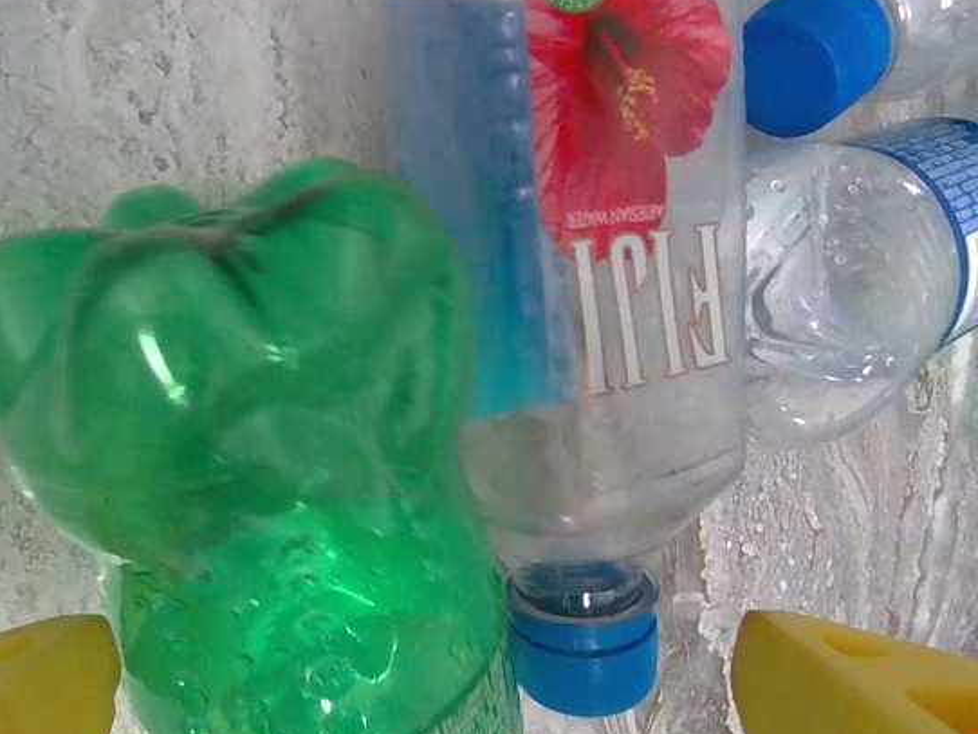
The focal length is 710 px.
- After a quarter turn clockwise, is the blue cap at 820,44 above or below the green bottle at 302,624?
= below
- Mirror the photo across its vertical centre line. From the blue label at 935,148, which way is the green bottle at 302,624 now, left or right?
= right
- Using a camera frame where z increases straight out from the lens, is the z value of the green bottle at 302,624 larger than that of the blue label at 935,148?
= no
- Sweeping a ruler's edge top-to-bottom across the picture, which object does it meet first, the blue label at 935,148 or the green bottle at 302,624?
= the blue label
